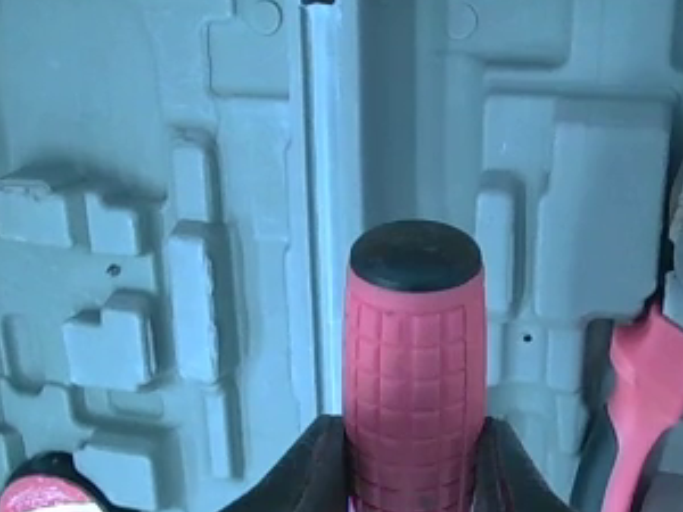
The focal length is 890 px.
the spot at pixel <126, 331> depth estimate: 24.8cm.
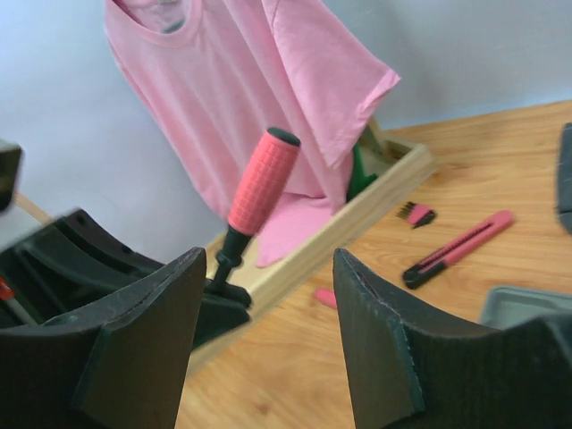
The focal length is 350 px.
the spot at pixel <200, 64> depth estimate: 51.8cm.
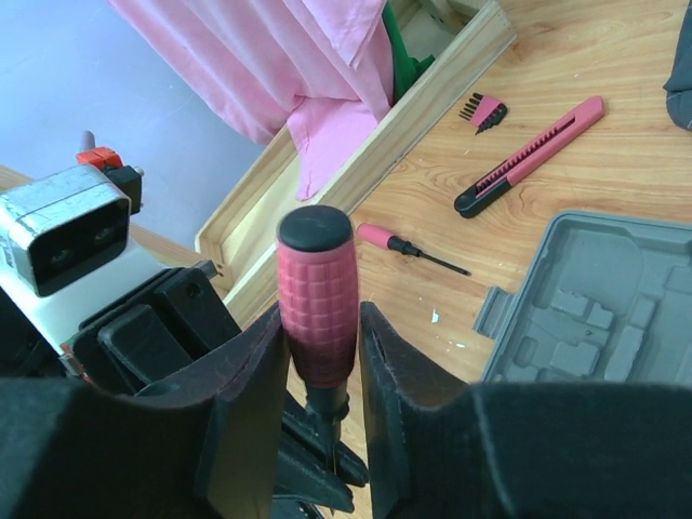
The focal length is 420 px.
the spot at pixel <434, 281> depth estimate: 43.1cm.
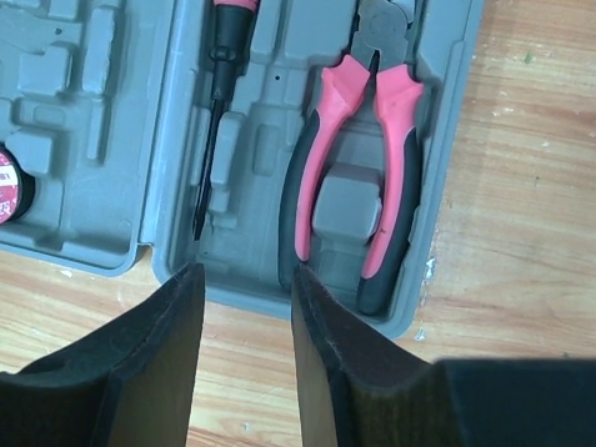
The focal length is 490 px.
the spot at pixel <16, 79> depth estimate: 24.2cm.
